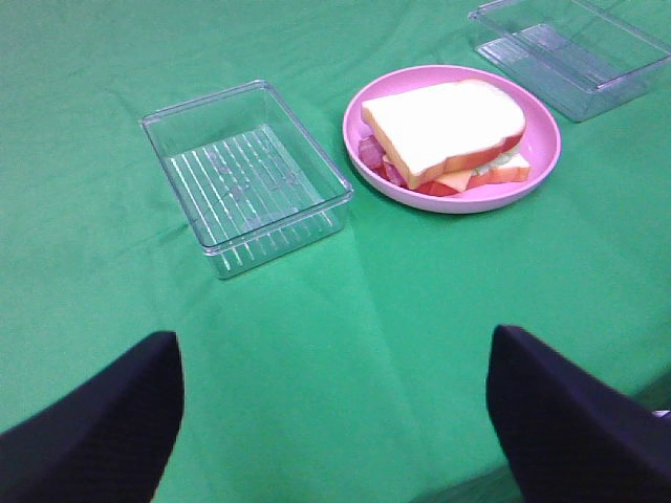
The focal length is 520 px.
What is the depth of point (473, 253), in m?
0.449
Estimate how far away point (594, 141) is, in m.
0.543
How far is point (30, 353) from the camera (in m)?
0.393
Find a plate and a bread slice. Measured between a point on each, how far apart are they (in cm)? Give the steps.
Plate: at (541, 140), depth ~ 52.0 cm
Bread slice: at (444, 128), depth ~ 49.4 cm
Difference across the image ~ 10.3 cm
Depth difference = 52.0 - 49.4 = 2.6 cm
Straight-line distance = sqrt(difference across the image**2 + depth difference**2) = sqrt(10.3**2 + 2.6**2) = 10.6 cm
